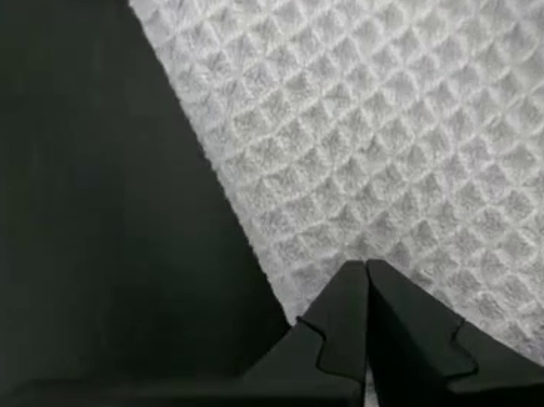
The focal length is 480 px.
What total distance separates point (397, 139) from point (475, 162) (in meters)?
0.019

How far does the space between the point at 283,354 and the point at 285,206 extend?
0.178ft

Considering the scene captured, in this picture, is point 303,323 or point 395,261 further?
point 395,261

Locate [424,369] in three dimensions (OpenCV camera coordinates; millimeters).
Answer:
(21, 22, 62)

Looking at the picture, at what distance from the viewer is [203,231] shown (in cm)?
11.7

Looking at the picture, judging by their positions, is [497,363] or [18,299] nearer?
[497,363]

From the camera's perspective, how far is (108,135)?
11.9 cm

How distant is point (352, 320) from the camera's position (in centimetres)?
7.3

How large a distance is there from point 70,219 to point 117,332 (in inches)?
1.15

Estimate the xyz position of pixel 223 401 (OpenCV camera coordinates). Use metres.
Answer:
(-0.003, 0.014, 0.035)

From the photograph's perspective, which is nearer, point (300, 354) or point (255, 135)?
point (300, 354)

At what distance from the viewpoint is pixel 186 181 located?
4.66 inches

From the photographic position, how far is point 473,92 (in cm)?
10.9

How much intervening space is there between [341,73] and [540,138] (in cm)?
4.9

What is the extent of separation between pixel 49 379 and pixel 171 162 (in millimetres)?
59

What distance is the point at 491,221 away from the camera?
106 mm

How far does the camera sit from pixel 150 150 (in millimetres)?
119

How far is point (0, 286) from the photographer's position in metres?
0.119

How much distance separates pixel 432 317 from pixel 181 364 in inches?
2.59

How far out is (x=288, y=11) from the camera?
11.6 centimetres

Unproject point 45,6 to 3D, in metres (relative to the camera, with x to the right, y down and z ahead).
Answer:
(-0.056, -0.049, 0.123)
